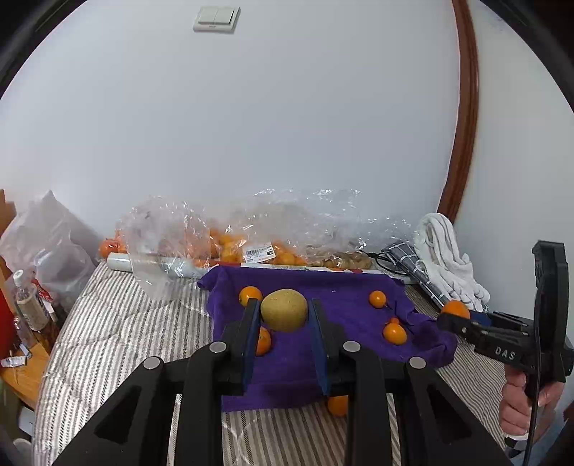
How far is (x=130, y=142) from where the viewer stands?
1.097 feet

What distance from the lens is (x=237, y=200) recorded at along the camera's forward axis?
0.44 m

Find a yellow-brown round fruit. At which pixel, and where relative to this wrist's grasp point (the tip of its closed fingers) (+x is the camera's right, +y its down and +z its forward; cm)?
(283, 310), offset (0.0, -0.4, -2.2)

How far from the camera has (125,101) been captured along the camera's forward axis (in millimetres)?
286

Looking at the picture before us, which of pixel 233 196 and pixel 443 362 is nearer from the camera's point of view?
pixel 443 362

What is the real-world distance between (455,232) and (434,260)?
31.5 cm

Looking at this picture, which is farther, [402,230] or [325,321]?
[402,230]

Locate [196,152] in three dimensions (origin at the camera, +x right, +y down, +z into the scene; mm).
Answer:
(-174, -192, 389)

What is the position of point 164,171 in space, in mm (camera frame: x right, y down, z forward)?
(-244, -158, 387)

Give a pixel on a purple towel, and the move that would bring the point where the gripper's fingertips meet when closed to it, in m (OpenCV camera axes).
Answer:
[337,286], offset (0.100, 0.036, 0.265)

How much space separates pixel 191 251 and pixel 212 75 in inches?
13.64

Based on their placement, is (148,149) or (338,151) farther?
(338,151)

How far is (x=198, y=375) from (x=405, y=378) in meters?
0.07

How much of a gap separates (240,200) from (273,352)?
0.30 meters

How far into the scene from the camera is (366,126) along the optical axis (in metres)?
0.45

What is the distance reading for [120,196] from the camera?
0.38 metres

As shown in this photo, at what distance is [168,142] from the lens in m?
0.36

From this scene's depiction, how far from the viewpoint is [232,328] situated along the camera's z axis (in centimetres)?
9.1

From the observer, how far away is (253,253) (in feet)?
1.35
